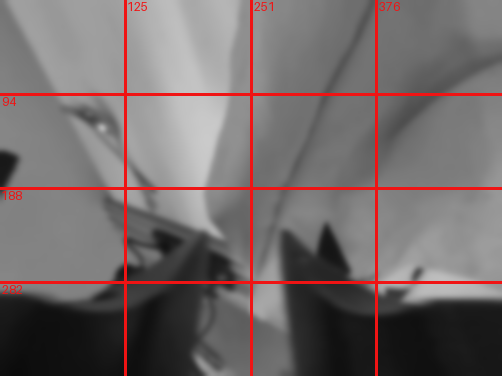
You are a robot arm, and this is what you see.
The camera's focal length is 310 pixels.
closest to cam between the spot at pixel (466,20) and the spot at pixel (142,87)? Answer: The spot at pixel (466,20)
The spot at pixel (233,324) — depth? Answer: 60.6 cm
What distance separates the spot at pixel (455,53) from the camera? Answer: 16.3 cm
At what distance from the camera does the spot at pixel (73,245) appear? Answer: 69.3 cm
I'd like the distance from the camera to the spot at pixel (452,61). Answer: 16.5 cm
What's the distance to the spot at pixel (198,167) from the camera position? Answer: 38.7 cm
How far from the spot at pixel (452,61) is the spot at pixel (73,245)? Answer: 76.2 cm
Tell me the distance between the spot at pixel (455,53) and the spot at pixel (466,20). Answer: 1.6 cm
